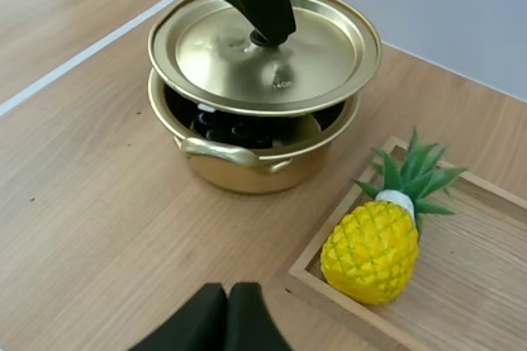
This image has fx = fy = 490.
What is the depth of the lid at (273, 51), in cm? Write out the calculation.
Real size ≈ 16.9 cm
Endpoints: (150, 51), (380, 51)
Apparent size = 380 − 150 = 230 px
Depth = focal length × real size / apparent size = 490 × 16.9 / 230 = 36.0 cm
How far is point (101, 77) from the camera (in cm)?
48.5
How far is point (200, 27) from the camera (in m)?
0.374
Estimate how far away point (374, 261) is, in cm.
29.6
